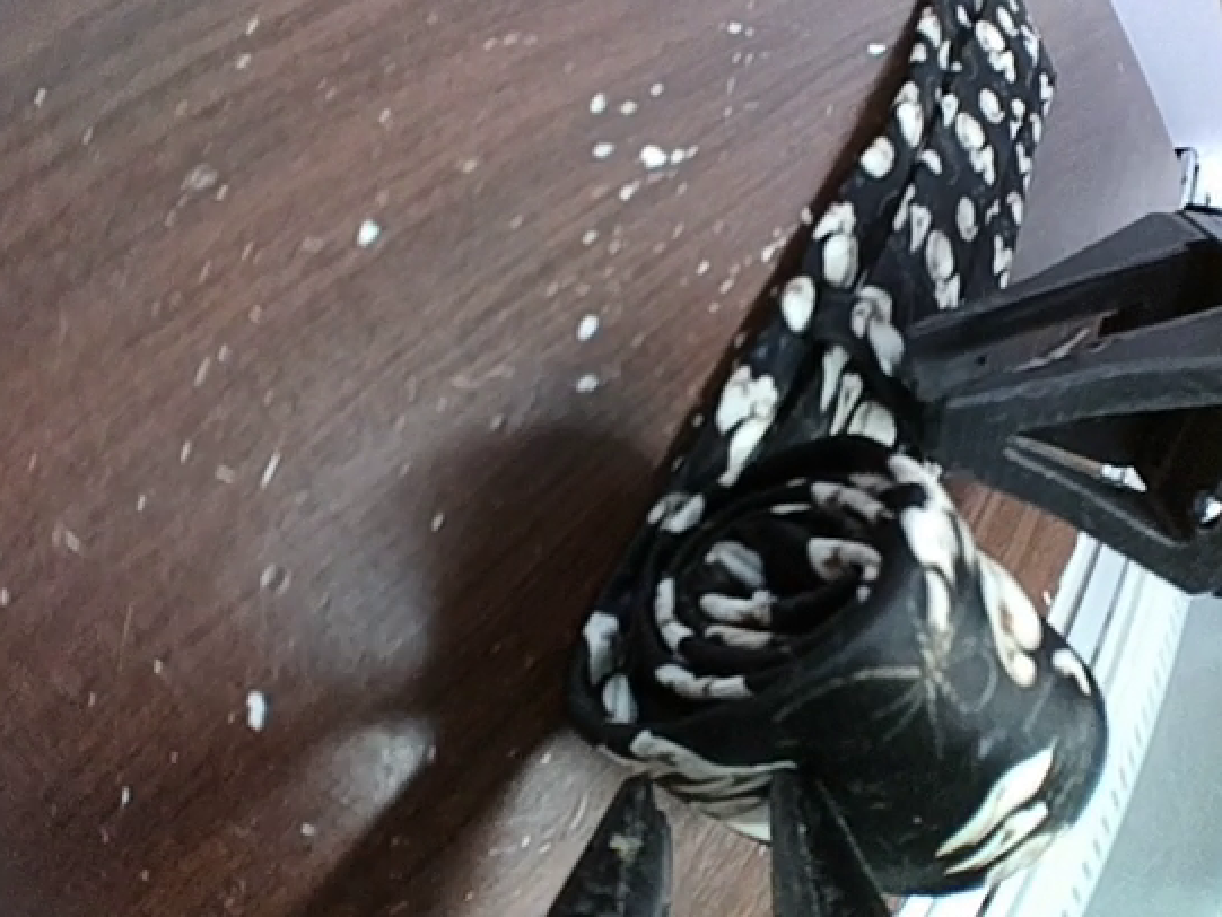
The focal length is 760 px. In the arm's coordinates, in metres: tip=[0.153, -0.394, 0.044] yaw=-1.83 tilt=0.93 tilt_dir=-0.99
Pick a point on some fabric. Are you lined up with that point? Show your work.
Fabric: at (807, 617)
Spot straight below the gripper: (721, 803)
Gap right in the image ~ 0.000 m
Gap up in the image ~ 0.026 m
Image right, in the arm's axes = (cos(yaw), sin(yaw)) = (cos(-1.83), sin(-1.83)) = (-0.256, -0.967)
Image up, in the arm's axes = (-sin(yaw), cos(yaw)) = (0.967, -0.256)
Move = gap right * image right + gap up * image up = 0.000 * (-0.256, -0.967) + 0.026 * (0.967, -0.256) = (0.025, -0.007) m
Goal = tip + move = (0.153, -0.394) + (0.025, -0.007) = (0.178, -0.401) m
Distance to move = sqrt(0.025**2 + (-0.007)**2) = 0.026 m
Lined up (within 0.02 m)? 0.026 >= 0.02, so no
